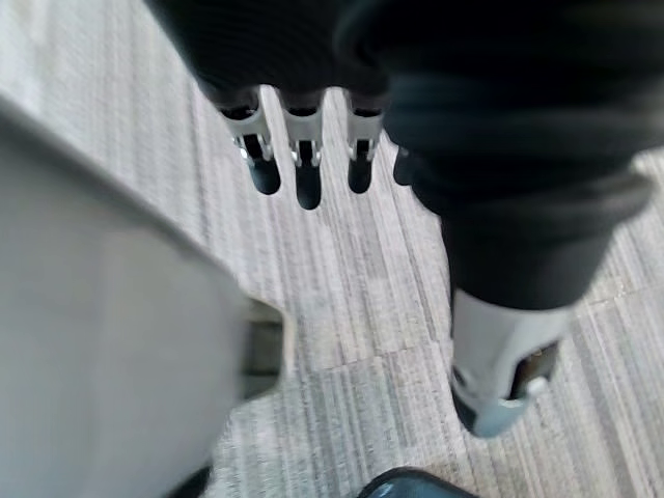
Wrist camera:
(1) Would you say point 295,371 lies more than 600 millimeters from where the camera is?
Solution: No.
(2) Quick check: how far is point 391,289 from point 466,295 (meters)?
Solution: 0.409 meters.
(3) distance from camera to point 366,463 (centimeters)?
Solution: 39.1 centimeters.
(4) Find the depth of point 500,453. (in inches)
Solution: 17.4 inches.
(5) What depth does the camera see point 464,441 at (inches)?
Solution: 17.0 inches.
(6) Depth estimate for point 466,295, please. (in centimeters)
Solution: 6.4 centimeters.
